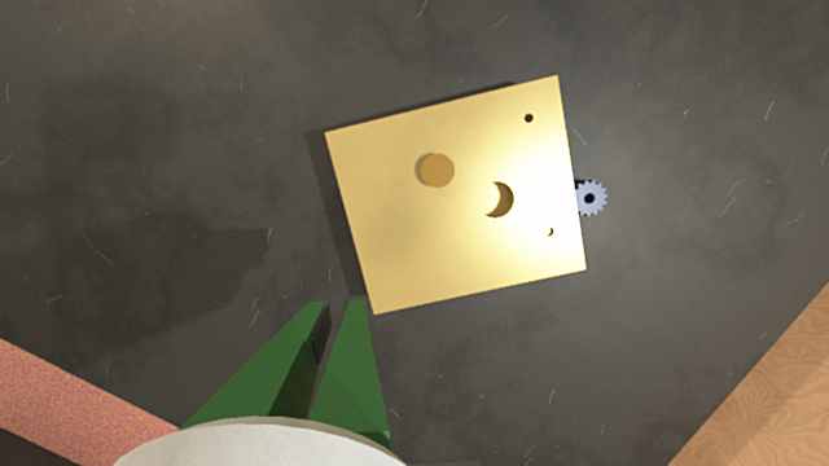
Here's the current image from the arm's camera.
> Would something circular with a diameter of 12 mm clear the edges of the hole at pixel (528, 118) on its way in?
no
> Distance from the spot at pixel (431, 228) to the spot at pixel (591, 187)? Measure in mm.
140 mm
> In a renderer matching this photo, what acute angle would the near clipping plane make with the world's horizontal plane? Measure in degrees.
10 degrees
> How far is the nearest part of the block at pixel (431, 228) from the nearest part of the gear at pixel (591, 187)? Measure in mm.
10 mm
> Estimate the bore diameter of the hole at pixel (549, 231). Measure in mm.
8 mm
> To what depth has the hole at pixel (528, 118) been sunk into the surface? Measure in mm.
13 mm
